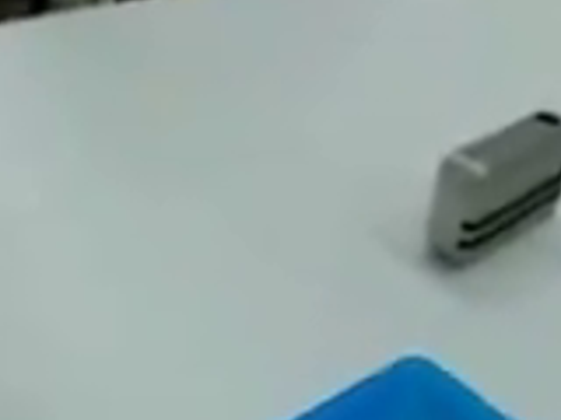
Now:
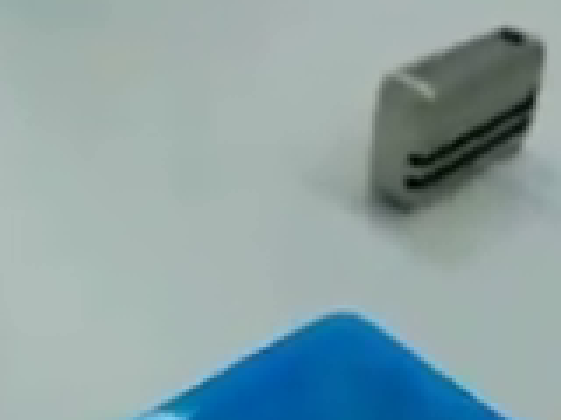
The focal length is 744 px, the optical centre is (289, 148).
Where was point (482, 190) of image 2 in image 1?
[521, 250]
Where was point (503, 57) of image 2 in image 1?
[541, 137]
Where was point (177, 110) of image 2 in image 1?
[256, 169]
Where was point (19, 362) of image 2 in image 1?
[141, 390]
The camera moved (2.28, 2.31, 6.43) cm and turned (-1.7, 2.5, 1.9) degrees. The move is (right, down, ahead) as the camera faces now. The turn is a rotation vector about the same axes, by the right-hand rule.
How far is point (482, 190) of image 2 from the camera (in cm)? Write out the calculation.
Same point in image 1: (521, 250)
Lens distortion: too large to triangulate
Estimated depth ≈ 38.4 cm
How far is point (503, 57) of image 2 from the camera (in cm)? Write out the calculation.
Same point in image 1: (541, 137)
Lens distortion: too large to triangulate
Estimated depth ≈ 36.5 cm
